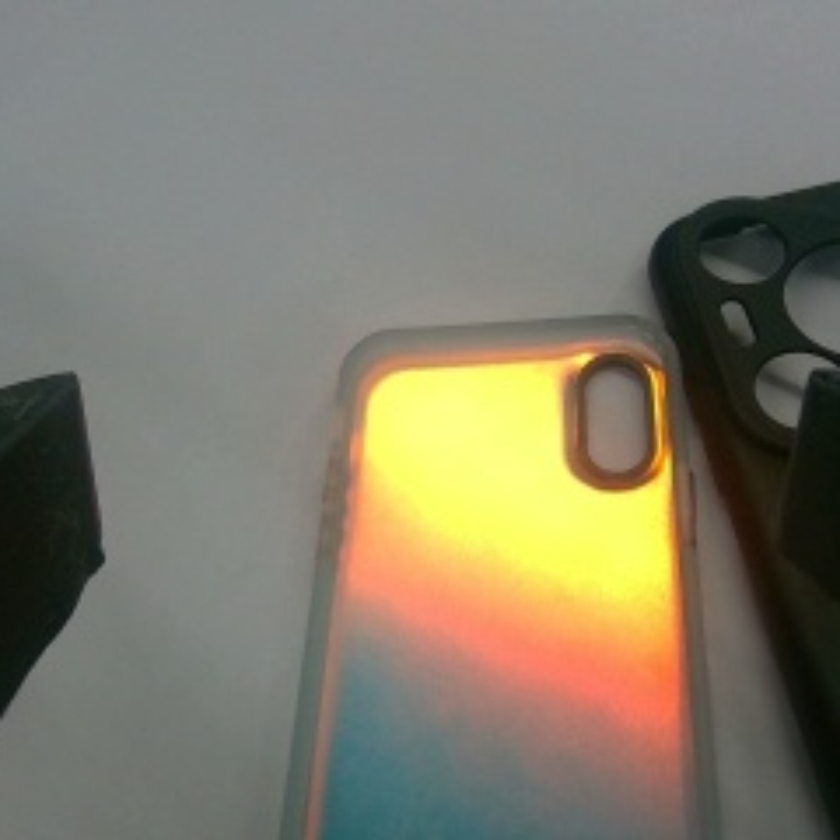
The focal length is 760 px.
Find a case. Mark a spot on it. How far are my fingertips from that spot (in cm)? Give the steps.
Where the fingertips would meet: at (444, 464), depth ~ 11.2 cm
Case: at (502, 701), depth ~ 14.3 cm
Forward = object depth - fingertip depth = 14.3 - 11.2 = 3.1 cm
Right of the fingertips ~ 1.4 cm
Down from the fingertips ~ 4.7 cm
Total distance = sqrt(forward**2 + right**2 + down**2) = sqrt(3.1**2 + 1.4**2 + 4.7**2) = 5.8 cm
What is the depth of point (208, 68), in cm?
25.7
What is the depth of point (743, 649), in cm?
13.8
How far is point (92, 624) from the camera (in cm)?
17.1
